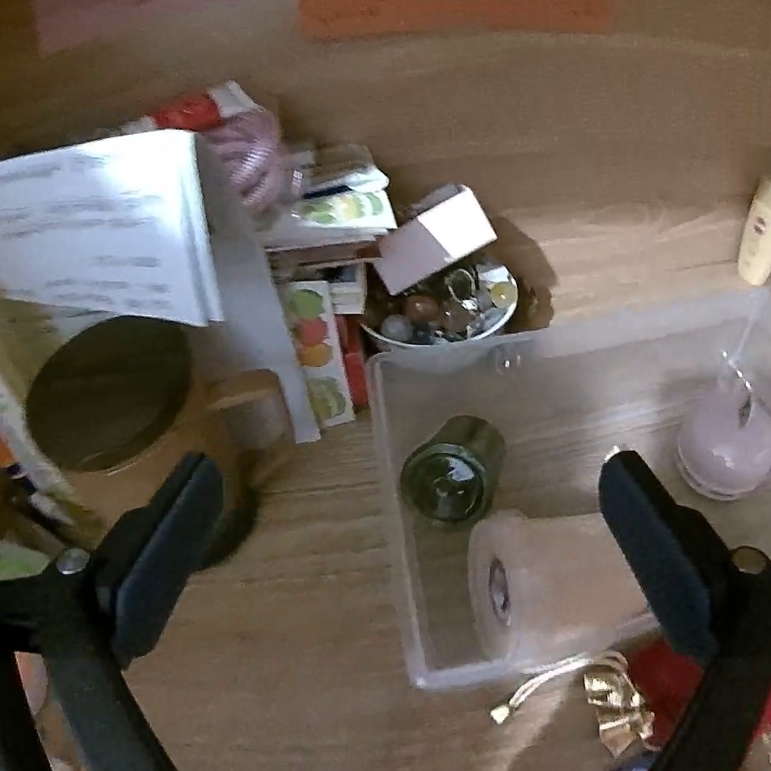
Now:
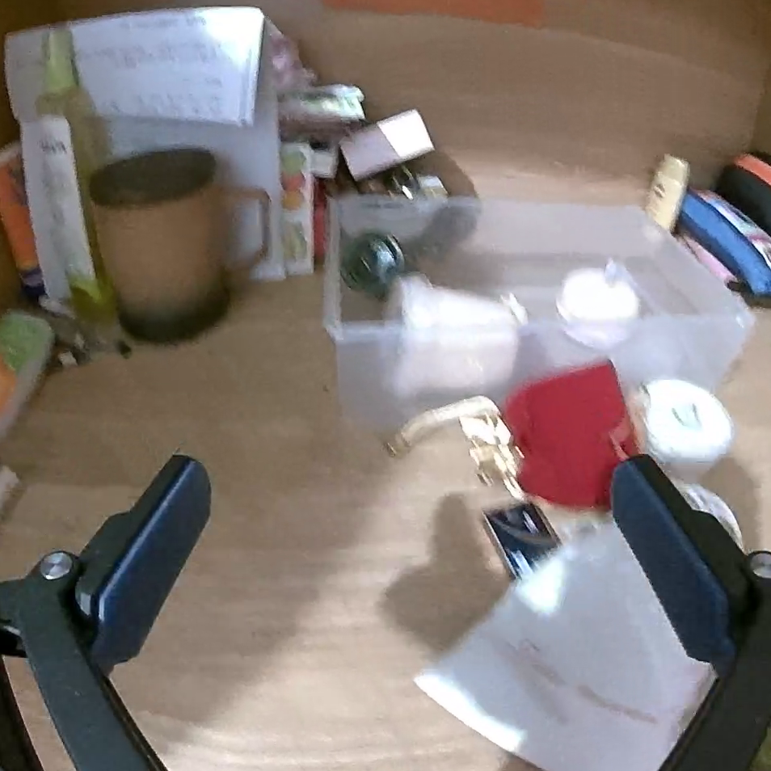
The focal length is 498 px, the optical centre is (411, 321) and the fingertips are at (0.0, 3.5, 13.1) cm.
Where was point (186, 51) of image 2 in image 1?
[91, 213]
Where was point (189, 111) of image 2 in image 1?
[126, 307]
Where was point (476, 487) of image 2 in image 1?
[602, 751]
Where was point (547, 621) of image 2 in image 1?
out of view
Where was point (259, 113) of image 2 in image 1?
[230, 277]
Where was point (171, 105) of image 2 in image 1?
[100, 297]
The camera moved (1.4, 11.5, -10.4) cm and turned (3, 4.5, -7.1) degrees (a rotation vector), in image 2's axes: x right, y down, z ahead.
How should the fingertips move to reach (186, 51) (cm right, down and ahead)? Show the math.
Same point in image 1: (91, 213)
Lens distortion: too large to triangulate
Depth by eye: about 24.1 cm
Right of the camera: about -13.3 cm
Down from the camera: about -16.0 cm
Offset = (right, down, depth) - fingertips = (-13.3, -16.0, 24.1) - (0.0, 3.5, 13.1) = (-13.3, -19.5, 11.0) cm
Would closing now pinch that exact spot? no
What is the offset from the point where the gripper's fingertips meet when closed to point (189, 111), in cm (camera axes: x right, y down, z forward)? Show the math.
Same point in image 1: (126, 307)
Lens distortion: too large to triangulate
Depth by eye: about 26.2 cm
Right of the camera: about -13.5 cm
Down from the camera: about -12.7 cm
Offset = (right, down, depth) - fingertips = (-13.5, -12.7, 26.2) - (0.0, 3.5, 13.1) = (-13.5, -16.2, 13.1) cm
Would closing now pinch that exact spot? no
